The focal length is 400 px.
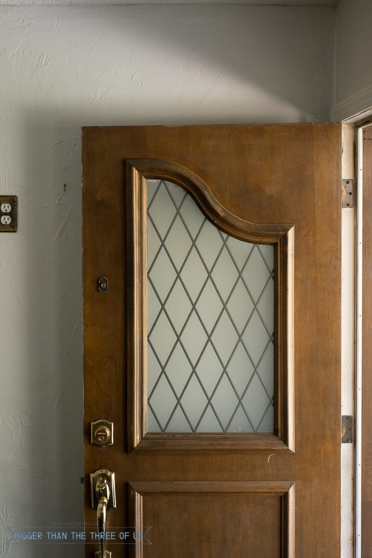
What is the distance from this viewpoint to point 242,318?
1.33 metres

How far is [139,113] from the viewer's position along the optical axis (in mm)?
1404

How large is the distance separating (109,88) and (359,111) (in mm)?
840

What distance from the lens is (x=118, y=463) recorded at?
1.29 meters

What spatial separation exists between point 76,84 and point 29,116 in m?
0.20

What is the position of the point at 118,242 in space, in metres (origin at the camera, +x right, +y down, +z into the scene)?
(-0.22, -0.12, 1.28)

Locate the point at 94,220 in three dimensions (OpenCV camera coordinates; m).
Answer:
(-0.29, -0.19, 1.28)

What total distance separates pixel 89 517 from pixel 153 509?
208 mm

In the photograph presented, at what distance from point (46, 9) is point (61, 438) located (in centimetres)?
152

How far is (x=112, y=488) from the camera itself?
127 cm

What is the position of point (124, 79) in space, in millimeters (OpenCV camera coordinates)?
(-215, -700, 1402)

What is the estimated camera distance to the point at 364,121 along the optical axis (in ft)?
4.40

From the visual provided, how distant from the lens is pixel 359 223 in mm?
1390

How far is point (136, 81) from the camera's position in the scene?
1.40 m

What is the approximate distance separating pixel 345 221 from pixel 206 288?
551 millimetres

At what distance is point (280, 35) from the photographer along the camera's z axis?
4.63 feet

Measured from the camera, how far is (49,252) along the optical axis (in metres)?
1.44

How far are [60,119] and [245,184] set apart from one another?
70 cm
